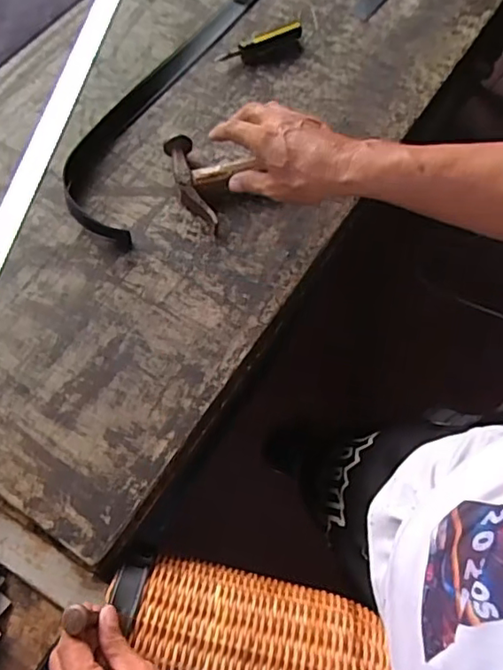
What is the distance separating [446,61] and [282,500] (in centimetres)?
85.2

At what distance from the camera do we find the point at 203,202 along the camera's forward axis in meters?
0.60

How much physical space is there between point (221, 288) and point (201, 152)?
17.7cm

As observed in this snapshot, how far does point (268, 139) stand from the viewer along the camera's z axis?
0.51 m

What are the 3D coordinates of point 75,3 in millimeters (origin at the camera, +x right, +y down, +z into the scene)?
(-234, -439, 745)

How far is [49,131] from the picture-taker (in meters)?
0.65

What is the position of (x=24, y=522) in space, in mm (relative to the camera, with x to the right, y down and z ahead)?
(-207, 171, 493)

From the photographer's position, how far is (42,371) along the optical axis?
533 millimetres

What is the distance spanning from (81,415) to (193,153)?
33.3 cm

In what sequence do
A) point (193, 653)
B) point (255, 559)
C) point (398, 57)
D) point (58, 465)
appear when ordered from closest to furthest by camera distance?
point (193, 653), point (58, 465), point (398, 57), point (255, 559)

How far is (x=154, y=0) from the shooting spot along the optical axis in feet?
2.49

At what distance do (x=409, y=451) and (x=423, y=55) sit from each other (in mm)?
511

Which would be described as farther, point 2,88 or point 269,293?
point 2,88

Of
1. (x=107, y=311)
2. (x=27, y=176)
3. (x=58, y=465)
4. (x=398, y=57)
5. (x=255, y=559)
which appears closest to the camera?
(x=58, y=465)

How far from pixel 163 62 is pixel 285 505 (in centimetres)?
87.2

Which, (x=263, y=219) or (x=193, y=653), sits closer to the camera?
(x=193, y=653)

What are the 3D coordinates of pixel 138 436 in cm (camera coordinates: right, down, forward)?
(-10.7, 9.6, 51.8)

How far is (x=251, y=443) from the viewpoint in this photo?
1.27 m

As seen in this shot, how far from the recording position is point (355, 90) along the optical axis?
729mm

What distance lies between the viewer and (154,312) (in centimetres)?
57.2

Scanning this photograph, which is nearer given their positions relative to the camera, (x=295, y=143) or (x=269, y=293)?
(x=295, y=143)

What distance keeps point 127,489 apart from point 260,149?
32.9 centimetres

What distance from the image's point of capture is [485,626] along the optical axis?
0.29 meters
